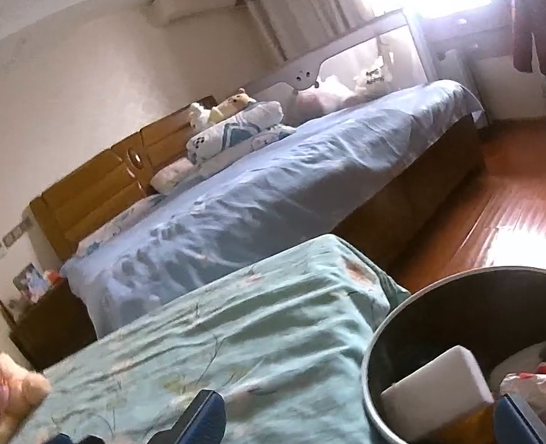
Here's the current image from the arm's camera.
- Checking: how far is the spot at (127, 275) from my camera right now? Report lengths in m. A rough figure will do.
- about 0.72m
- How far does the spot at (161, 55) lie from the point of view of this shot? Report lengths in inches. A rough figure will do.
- about 107in
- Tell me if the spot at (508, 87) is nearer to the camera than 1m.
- no
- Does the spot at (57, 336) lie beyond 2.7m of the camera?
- no
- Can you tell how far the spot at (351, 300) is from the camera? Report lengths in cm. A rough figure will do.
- about 35cm
